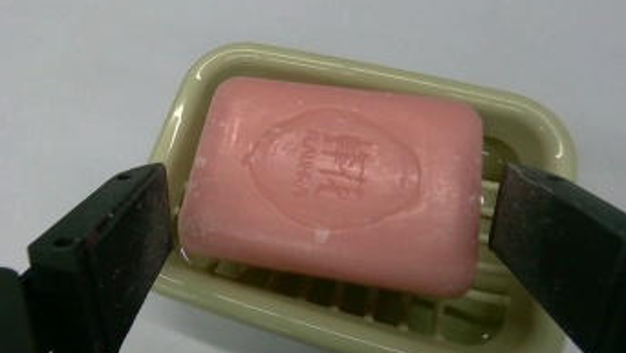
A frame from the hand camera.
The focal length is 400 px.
Query: camera to pixel (420, 194) distance pls
Result: ~0.101 metres
Query: What's the distance from my viewpoint to pixel (555, 30)?
Result: ~0.167 metres
Query: Quick one: depth of pixel (160, 317)?
Result: ~0.137 metres
Query: how much behind pixel (399, 160) is pixel (21, 121)
Result: ~0.062 metres
Query: Q: distance between pixel (612, 92) and pixel (21, 121)?
Result: ~0.242 metres
Query: Estimate depth: pixel (612, 92).
Result: ~0.157 metres
